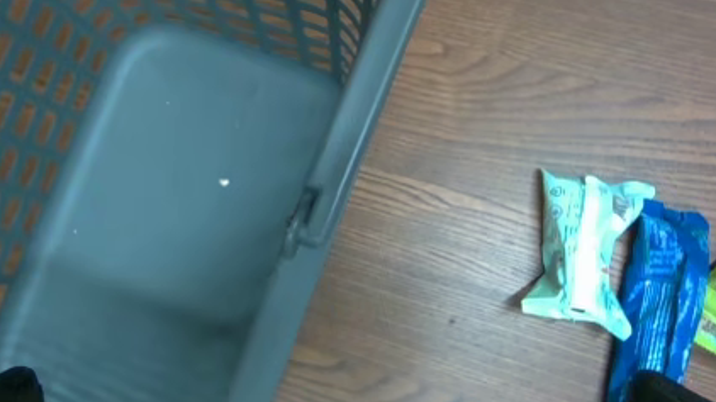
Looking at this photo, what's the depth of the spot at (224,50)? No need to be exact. 47 cm
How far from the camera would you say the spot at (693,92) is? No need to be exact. 47 cm
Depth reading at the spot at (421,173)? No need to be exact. 47 cm
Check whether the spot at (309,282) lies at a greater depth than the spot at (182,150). No
